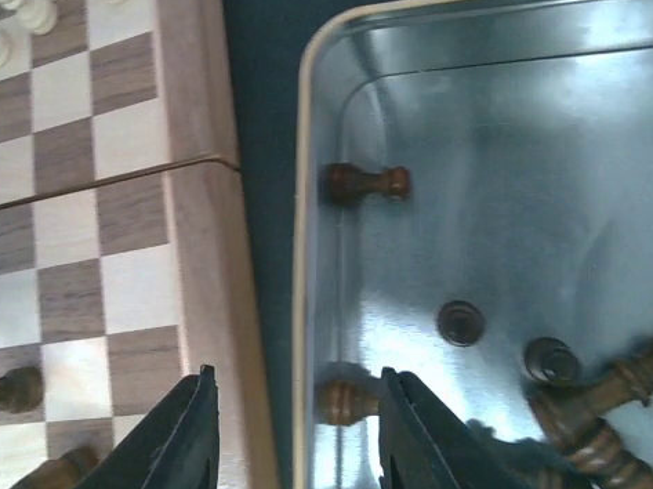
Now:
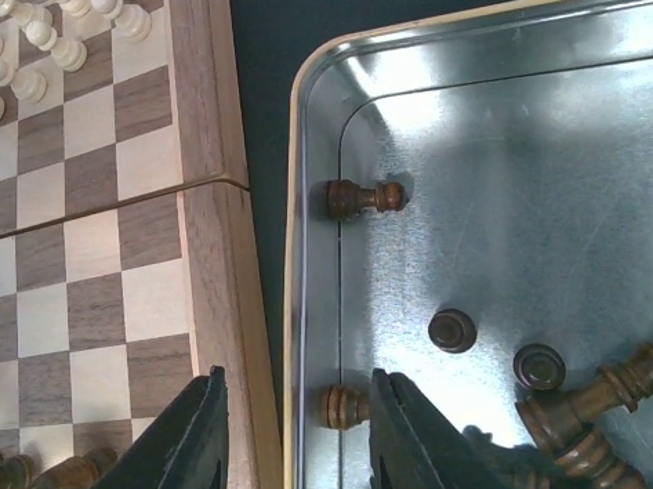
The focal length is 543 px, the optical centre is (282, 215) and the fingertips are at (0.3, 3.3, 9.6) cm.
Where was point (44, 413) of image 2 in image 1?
[13, 411]
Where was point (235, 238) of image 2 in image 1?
[227, 223]
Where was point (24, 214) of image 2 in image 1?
out of view
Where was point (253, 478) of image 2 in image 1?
[249, 479]
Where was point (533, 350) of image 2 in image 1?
[549, 345]
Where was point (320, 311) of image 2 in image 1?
[323, 302]
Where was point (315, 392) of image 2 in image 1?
[318, 388]
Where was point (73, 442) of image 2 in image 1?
[47, 442]
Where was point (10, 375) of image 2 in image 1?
out of view
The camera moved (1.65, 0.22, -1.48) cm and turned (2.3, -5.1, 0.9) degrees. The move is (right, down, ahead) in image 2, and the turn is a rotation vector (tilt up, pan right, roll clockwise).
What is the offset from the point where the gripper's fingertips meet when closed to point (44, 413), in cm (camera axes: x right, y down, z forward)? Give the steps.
Match in image 1: (13, 411)
Lens distortion: small
Corrected for the turn = (13, 411) rotated by (-2.3, 5.1, -0.9) degrees = (70, 432)
Shift in x = 70 - 44 = 26 px
Pixels from centre = 70 - 282 = -212 px
Depth = (focal length · move right - pixels from centre · move ahead) / shift = (543 · 1.65 - (-212) · (-1.48)) / 26 = (895.95 - 313.76) / 26 = 582.19 / 26 = 22.4 cm
Right of the camera ≈ -9.9 cm
Down from the camera ≈ 8.3 cm
From the fingertips = (right, down, depth) - fingertips = (-9.9, 8.3, 22.4) - (0.3, 3.3, 9.6) = (-10.2, 5.0, 12.8) cm
Between the fingers? no
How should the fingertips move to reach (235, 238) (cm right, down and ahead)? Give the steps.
Match in image 1: (227, 223)
Lens distortion: small
Corrected for the turn = (227, 223) rotated by (-2.3, 5.1, -0.9) degrees = (276, 245)
Shift in x = 276 - 235 = 41 px
Pixels from centre = 276 - 282 = -6 px
Depth = (focal length · move right - pixels from centre · move ahead) / shift = (543 · 1.65 - (-6) · (-1.48)) / 41 = (895.95 - 8.88) / 41 = 887.07 / 41 = 21.6 cm
Right of the camera = (x - centre x) · depth / focal length = (235 - 282) · 21.6 / 543 = -1.9 cm
Down from the camera = (y - centre y) · depth / focal length = (238 - 215) · 21.6 / 543 = 0.9 cm
From the fingertips = (right, down, depth) - fingertips = (-1.9, 0.9, 21.6) - (0.3, 3.3, 9.6) = (-2.2, -2.4, 12.0) cm
Between the fingers? no
